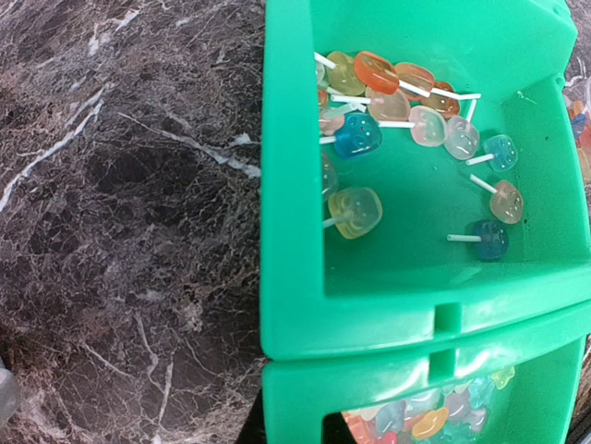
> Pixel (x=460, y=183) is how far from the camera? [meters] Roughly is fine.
0.14 m
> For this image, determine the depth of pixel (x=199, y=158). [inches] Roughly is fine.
7 in
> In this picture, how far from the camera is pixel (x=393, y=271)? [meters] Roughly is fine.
0.13 m
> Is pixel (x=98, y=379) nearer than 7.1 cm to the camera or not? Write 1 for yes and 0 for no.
0
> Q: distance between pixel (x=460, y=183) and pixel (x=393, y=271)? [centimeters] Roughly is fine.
6 cm
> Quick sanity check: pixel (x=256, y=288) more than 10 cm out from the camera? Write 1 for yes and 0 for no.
1
